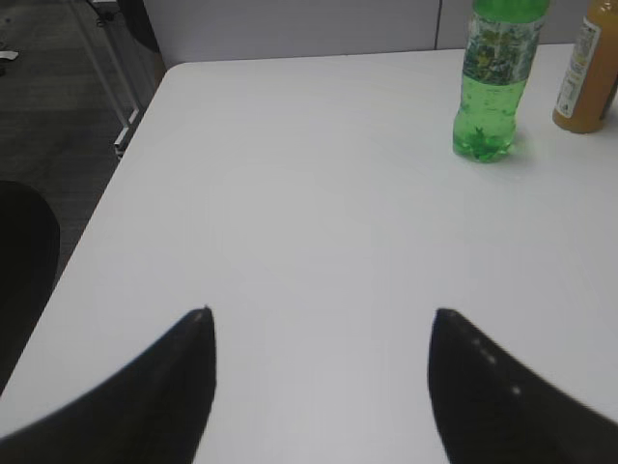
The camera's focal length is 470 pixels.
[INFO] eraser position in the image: Not in this picture
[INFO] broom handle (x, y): Not visible
[INFO] sprite (x, y): <493, 86>
